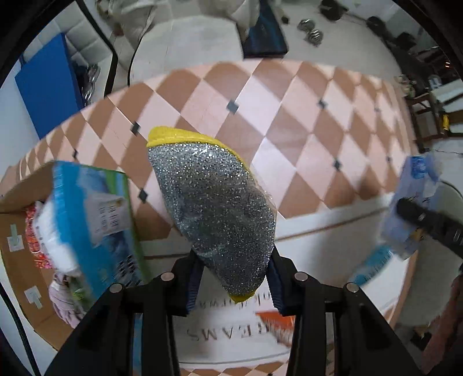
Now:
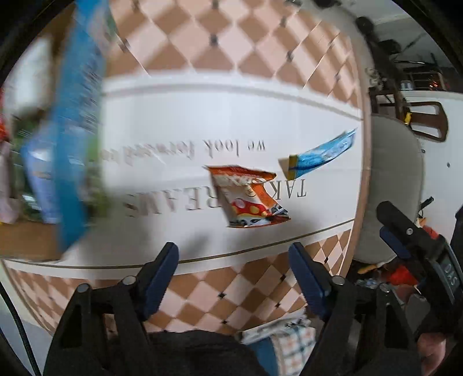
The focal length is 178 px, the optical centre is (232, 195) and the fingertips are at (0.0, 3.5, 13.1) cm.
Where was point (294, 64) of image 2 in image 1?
[343, 173]
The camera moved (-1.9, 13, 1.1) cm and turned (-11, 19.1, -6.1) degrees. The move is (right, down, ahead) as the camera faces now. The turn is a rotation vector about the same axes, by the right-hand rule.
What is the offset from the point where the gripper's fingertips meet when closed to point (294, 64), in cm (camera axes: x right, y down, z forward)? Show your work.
Match in image 1: (343, 173)
Lens distortion: too large to triangulate
Estimated depth: about 18.4 cm
Right of the camera: about 8.5 cm
Down from the camera: about -18.0 cm
Offset = (right, down, depth) - fingertips = (8.5, -18.0, 18.4) - (0.0, 3.5, 13.1) = (8.5, -21.5, 5.3) cm
Between the fingers? no
